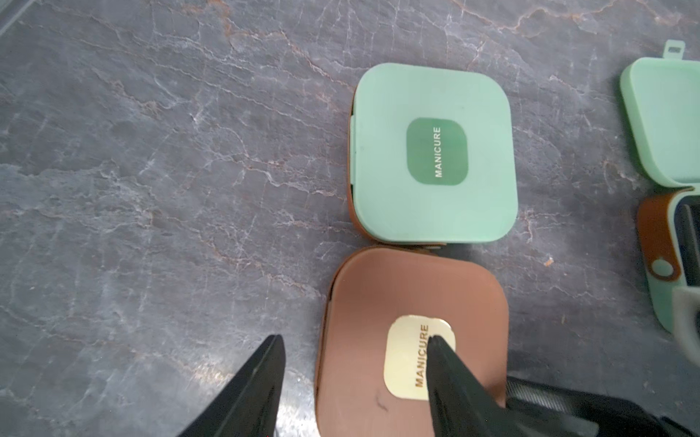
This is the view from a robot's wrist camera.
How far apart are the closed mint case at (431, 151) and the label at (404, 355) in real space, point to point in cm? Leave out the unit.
11.1
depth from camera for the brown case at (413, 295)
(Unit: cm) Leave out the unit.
13.7
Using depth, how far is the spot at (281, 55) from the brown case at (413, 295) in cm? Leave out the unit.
17.6
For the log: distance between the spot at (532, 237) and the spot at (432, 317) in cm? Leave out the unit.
10.9
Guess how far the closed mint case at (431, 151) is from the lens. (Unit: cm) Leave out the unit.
15.1
